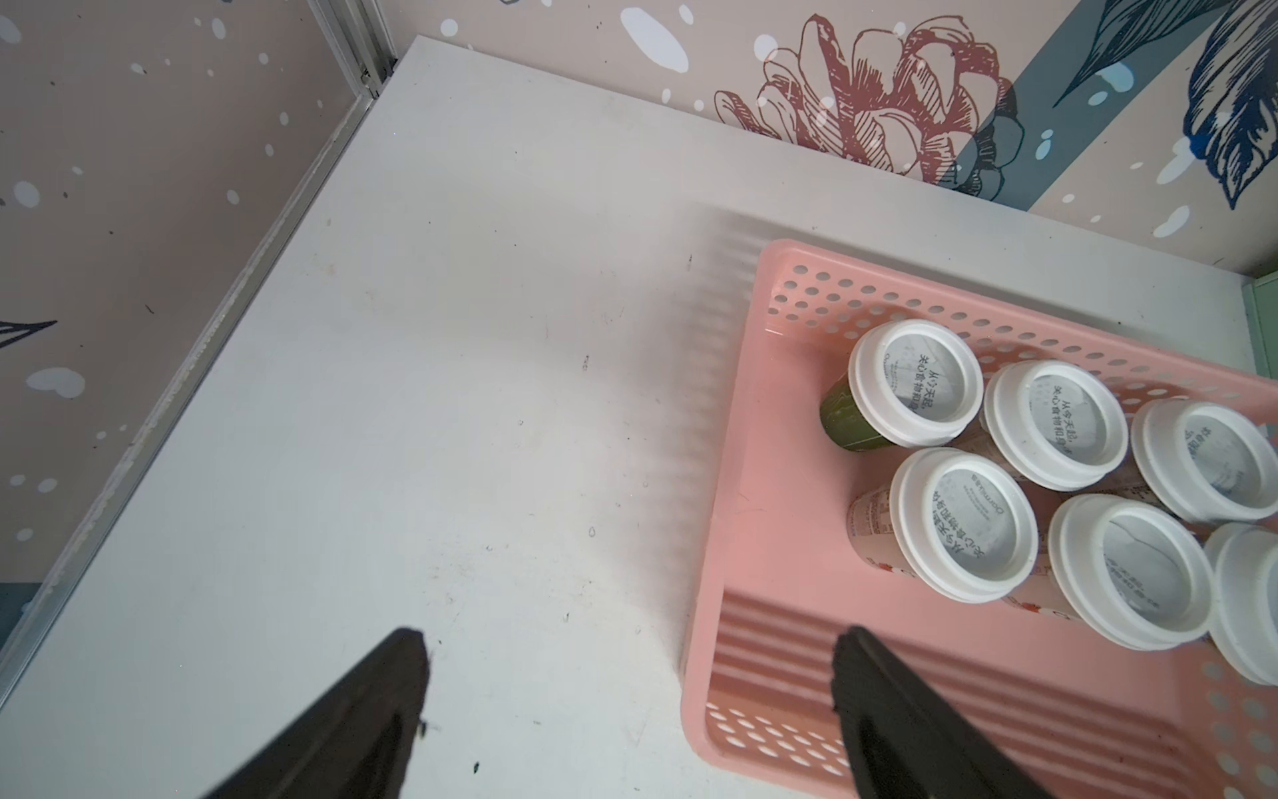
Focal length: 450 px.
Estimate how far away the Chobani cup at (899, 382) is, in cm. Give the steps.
Real size ~ 6.7 cm
Edge pixels: (896, 322), (904, 446)
Size in the image = sqrt((904 - 896)**2 + (446 - 322)**2) = 124 px
Depth = focal length * real size / size in the image = 450 * 6.7 / 124 = 24.3 cm
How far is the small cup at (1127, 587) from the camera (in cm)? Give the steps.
Real size ~ 6.9 cm
Edge pixels: (1118, 643), (1141, 503)
Size in the image = sqrt((1141 - 1118)**2 + (643 - 503)**2) = 142 px
Depth = focal length * real size / size in the image = 450 * 6.9 / 142 = 21.9 cm
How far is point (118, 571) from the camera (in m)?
0.260
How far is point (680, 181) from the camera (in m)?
0.389
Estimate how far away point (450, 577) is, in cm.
27.2
